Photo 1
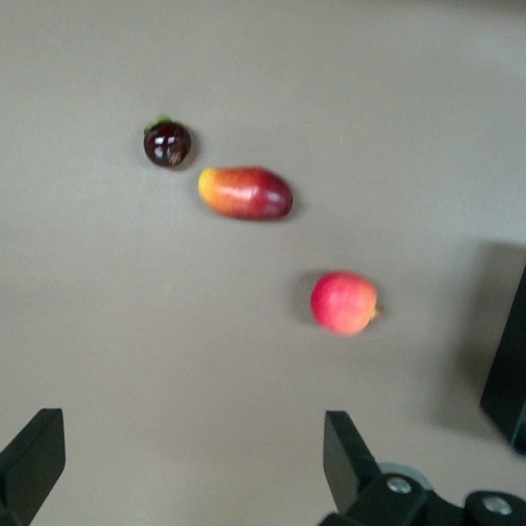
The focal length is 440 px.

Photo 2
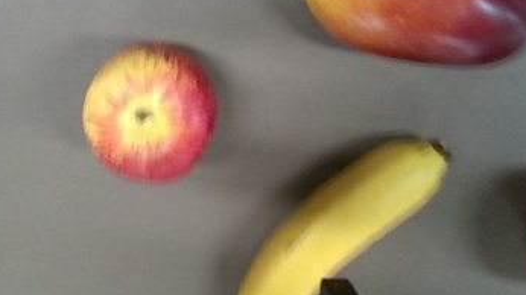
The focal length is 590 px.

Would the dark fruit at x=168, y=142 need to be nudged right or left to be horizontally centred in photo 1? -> right
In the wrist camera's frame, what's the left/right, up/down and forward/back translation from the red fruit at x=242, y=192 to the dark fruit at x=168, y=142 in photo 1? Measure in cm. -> 9.2 to the left / 6.6 up / 1.7 forward
